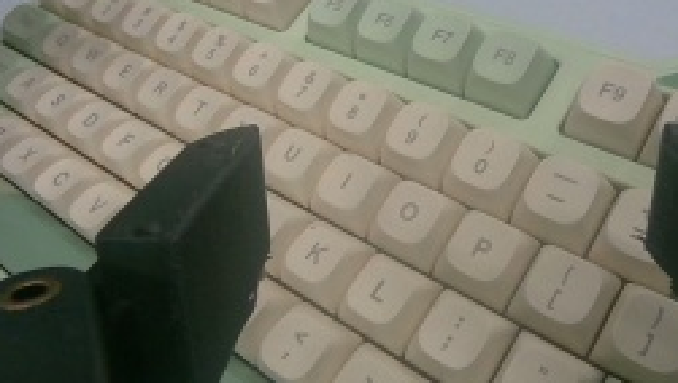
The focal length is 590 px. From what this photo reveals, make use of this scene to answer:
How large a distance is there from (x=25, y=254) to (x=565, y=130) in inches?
5.80

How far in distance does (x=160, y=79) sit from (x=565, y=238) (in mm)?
131

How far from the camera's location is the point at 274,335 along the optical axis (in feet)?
0.431

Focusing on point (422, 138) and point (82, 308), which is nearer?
point (82, 308)

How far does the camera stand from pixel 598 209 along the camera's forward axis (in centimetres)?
11.8

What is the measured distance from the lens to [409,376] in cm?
11.9

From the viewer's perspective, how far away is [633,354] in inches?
4.10

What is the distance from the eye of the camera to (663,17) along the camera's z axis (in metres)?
0.180

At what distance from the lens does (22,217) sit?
18.0 centimetres

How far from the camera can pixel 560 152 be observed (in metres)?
0.133

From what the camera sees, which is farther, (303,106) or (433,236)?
(303,106)

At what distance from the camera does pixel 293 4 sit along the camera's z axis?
0.187 metres

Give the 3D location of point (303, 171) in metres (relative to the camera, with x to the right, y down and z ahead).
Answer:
(-0.008, -0.005, 0.151)

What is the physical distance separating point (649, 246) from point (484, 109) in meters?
0.064

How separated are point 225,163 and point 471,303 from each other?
6.7cm

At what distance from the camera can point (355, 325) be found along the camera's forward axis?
129mm

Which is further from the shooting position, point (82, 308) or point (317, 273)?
point (317, 273)

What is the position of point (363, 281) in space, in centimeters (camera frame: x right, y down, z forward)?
(0.6, 2.0, 13.1)

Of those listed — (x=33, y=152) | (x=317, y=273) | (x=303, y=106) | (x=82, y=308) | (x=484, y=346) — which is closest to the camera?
(x=82, y=308)

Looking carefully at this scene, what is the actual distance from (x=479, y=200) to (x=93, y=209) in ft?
0.345

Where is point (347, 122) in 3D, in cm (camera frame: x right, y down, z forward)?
(0.3, -1.8, 15.2)

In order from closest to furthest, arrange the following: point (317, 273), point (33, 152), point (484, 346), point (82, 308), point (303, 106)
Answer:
point (82, 308) → point (484, 346) → point (317, 273) → point (303, 106) → point (33, 152)

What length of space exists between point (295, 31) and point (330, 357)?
0.106 metres
